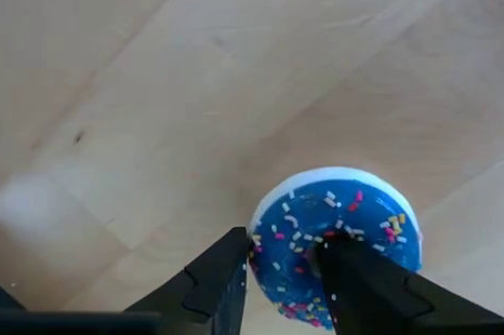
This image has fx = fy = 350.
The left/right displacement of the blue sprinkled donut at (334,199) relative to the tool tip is 1.3 centimetres to the right.
